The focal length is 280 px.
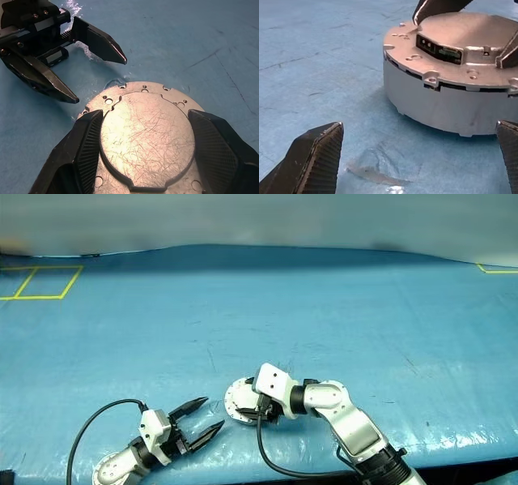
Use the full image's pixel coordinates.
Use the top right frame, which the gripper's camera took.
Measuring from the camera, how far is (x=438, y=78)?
11.7 cm

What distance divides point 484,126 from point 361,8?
0.25m

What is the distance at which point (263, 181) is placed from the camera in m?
0.07

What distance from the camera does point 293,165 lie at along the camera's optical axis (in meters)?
0.07

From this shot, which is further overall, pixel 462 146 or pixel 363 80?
pixel 363 80

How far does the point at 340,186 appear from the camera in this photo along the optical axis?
0.350 feet

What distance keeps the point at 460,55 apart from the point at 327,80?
9.2cm

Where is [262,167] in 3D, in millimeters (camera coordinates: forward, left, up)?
(115, 53, -30)

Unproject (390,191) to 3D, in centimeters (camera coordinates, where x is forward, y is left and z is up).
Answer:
(10.5, -0.1, -3.7)

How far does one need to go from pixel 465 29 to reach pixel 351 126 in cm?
7.8

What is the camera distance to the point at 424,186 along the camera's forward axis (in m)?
0.11

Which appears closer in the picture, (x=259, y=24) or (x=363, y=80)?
(x=363, y=80)

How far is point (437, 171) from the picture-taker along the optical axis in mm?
114

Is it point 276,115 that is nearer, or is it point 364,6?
point 276,115

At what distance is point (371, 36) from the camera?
0.829 feet

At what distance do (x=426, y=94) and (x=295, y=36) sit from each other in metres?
0.17

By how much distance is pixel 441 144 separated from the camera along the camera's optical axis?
128mm
